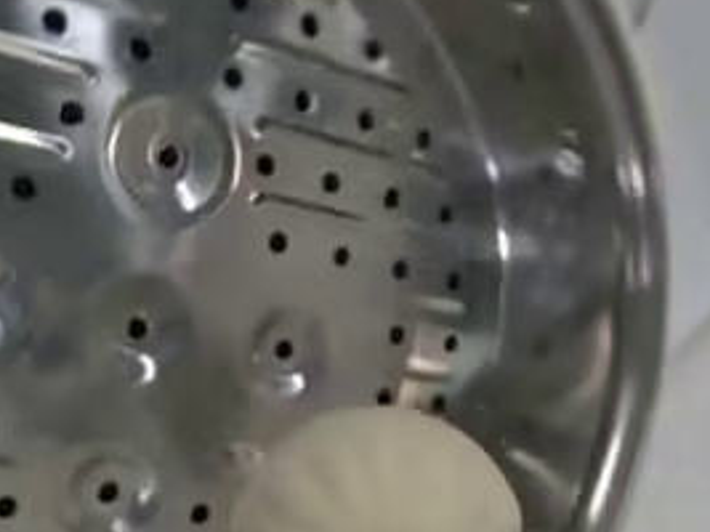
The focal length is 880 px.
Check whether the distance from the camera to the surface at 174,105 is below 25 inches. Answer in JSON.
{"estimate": true}
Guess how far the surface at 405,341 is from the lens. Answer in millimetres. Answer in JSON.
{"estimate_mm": 317}
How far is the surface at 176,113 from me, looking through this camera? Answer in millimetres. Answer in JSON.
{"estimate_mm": 269}
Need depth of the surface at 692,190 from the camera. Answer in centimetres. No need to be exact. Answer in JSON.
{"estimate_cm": 61}
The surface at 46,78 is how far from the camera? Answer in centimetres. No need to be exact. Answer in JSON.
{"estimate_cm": 25}
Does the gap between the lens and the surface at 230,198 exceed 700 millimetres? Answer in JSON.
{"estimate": false}
